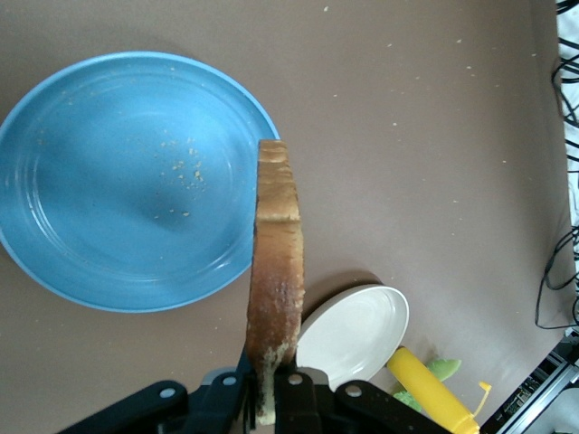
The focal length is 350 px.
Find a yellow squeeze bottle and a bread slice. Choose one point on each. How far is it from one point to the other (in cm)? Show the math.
Yellow squeeze bottle: pixel (441, 404), depth ≈ 50.0 cm
Bread slice: pixel (276, 289), depth ≈ 11.9 cm
Gap in the image plane ≈ 32.6 cm
Depth gap = 50.0 - 11.9 = 38.1 cm
Distance = sqrt(gap in the image plane^2 + depth gap^2) = sqrt(32.6^2 + 38.1^2) = 50.1 cm
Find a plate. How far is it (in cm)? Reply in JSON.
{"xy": [129, 149], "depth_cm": 24.7}
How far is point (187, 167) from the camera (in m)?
0.273
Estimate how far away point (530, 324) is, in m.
0.910
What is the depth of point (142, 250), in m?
0.285
